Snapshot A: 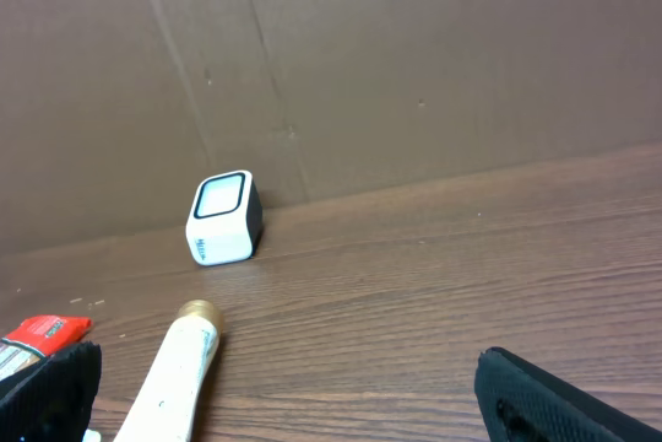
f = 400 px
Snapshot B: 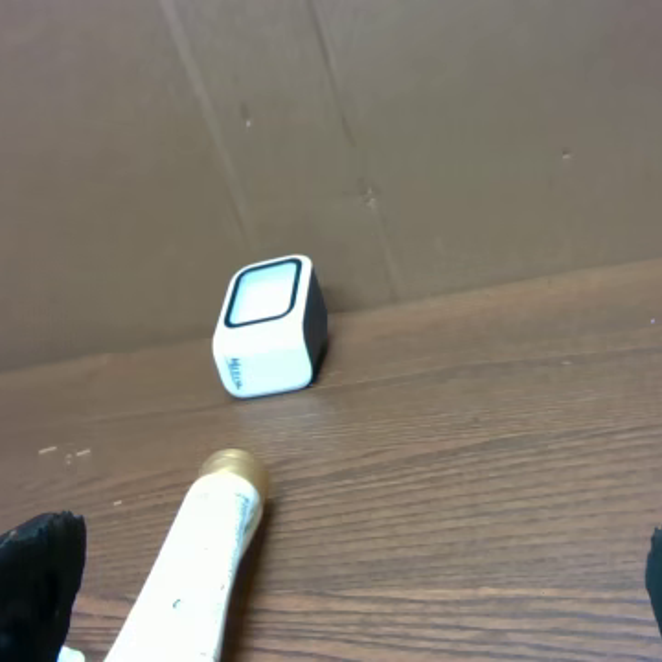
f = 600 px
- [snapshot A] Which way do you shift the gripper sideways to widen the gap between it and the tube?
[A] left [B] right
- [B]
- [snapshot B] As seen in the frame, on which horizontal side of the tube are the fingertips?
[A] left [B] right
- [B]
